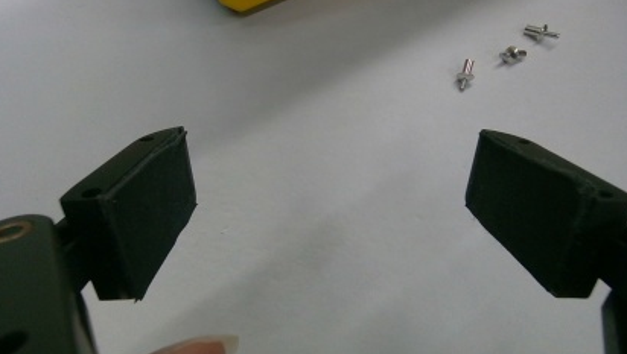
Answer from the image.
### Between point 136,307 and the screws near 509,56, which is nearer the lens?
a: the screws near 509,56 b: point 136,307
b: point 136,307

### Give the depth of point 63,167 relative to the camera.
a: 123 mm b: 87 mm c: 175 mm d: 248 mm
c: 175 mm

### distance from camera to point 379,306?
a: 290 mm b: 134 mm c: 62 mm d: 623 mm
b: 134 mm

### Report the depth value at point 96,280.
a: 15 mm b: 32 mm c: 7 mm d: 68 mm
d: 68 mm

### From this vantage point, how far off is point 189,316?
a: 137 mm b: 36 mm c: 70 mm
a: 137 mm

